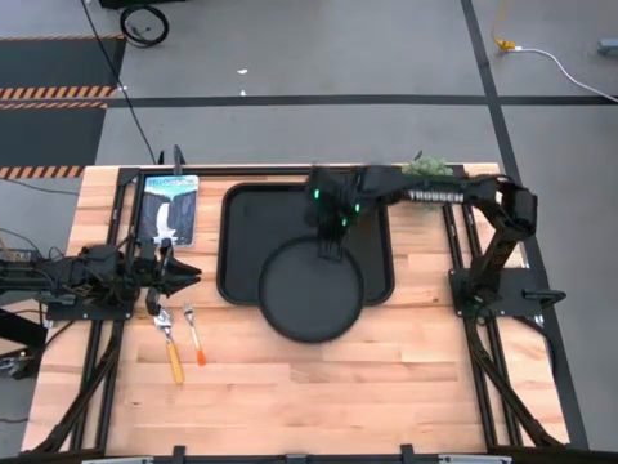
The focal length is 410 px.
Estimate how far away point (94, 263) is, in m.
0.79
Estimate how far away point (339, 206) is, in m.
0.83
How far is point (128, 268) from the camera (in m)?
0.86
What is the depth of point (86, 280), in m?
0.83
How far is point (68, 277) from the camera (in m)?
0.85
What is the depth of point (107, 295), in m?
0.93
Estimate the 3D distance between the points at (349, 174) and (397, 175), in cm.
9.5
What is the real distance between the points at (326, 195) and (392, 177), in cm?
13.0
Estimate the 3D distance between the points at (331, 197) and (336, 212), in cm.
5.3
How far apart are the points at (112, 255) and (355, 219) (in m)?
0.49
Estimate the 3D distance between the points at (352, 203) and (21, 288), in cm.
74.9
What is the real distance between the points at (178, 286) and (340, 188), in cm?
40.1
